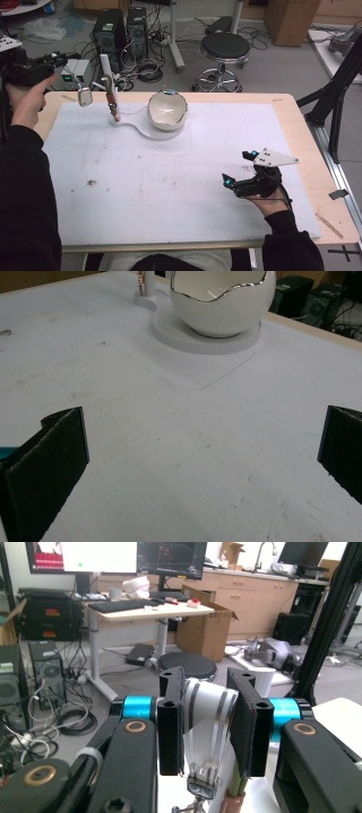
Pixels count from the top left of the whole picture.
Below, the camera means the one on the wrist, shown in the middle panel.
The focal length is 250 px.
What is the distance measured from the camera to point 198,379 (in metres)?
0.287

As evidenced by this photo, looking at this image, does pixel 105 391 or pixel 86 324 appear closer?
pixel 105 391

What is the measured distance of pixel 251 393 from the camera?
0.270m

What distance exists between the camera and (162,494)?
181 mm

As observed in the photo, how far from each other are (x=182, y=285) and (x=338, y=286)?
5.513 feet

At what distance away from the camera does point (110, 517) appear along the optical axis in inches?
6.55

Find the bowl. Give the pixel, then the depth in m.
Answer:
[223,300], 0.272 m

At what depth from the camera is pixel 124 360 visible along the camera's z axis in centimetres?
31.1

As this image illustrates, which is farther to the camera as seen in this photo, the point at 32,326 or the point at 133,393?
the point at 32,326

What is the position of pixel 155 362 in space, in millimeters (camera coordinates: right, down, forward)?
(-32, -57, 311)

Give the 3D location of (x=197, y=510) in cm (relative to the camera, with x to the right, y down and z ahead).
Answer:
(1.1, 7.3, 17.2)

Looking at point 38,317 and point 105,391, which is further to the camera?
point 38,317

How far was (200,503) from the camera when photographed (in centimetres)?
17.6

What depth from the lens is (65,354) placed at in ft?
1.045

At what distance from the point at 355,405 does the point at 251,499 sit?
169mm

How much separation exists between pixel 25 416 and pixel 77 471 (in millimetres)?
193

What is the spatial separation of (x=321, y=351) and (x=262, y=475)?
0.770 ft

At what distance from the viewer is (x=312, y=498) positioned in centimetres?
18.2
